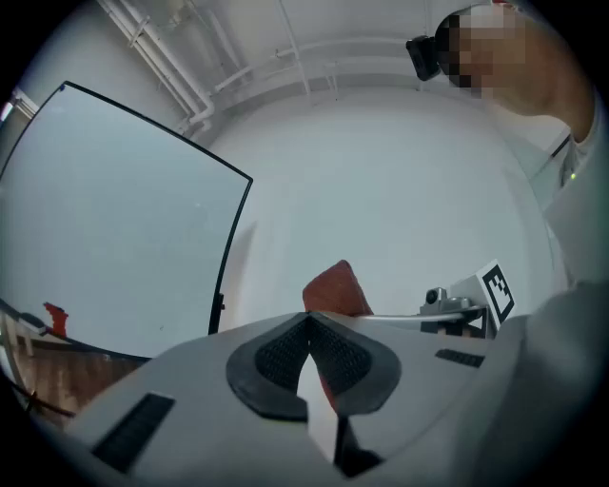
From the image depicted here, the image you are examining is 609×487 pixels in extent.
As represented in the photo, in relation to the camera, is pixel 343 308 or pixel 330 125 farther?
pixel 330 125

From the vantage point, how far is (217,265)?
575 millimetres

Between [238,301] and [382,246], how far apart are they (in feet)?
2.682

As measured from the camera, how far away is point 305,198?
0.832m

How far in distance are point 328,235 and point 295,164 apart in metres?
0.615

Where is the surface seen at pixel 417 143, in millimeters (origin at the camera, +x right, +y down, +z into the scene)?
(796, -714, 754)

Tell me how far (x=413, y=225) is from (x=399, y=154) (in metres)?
0.526

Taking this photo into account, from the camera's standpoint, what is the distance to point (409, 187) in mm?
673

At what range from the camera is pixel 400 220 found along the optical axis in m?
0.639

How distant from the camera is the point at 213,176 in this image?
0.566 meters

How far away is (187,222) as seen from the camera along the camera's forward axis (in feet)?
1.609

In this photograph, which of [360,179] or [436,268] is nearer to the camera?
[436,268]

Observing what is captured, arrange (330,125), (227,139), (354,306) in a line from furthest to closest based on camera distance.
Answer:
(227,139), (330,125), (354,306)

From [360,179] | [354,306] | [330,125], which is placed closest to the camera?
[354,306]

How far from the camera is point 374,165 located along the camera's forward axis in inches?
30.67

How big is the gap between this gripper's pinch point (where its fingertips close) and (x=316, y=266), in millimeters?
581

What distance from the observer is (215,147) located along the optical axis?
149.5 centimetres

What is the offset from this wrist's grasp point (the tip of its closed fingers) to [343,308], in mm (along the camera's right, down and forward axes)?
(28, 11, 20)

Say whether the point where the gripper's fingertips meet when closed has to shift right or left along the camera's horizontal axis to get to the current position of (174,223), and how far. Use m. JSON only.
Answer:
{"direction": "left", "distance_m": 0.529}

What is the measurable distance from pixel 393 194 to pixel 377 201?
0.104 m

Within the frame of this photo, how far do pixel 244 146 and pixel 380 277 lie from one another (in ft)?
5.553

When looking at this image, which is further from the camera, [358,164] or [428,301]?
[358,164]

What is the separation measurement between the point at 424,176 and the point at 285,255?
93.5 cm

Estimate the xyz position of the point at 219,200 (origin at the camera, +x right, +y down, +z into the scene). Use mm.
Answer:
(-400, -196, 591)

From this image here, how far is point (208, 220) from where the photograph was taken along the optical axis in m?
0.557

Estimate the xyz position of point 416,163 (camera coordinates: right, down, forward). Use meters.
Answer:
(0.694, -0.502, 0.708)

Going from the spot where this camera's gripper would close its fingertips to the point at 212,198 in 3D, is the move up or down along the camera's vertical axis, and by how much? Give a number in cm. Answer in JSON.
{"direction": "up", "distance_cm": 25.3}
